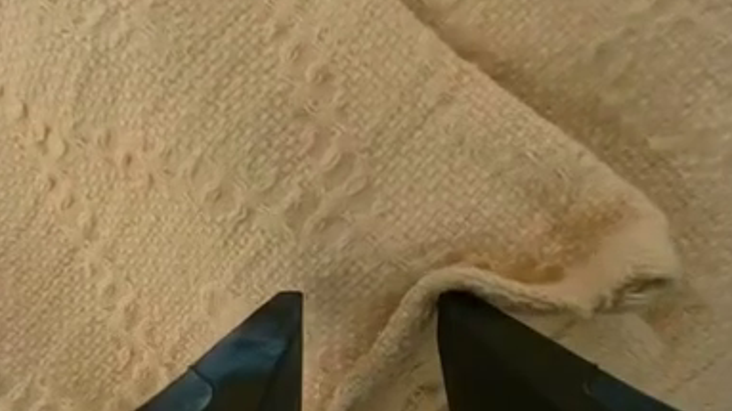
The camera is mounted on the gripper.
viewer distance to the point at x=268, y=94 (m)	0.111
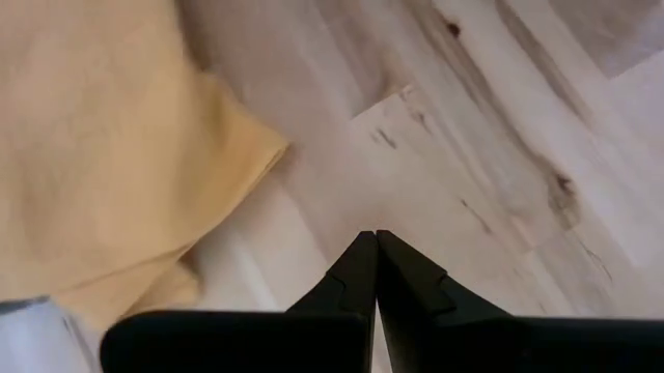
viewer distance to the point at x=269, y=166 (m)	0.201
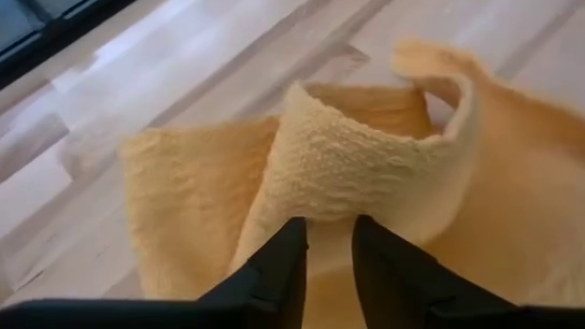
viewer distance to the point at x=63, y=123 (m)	0.281
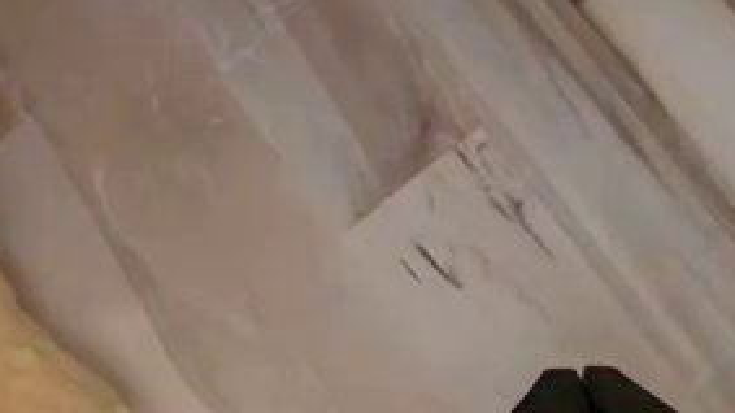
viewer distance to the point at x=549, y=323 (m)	0.191
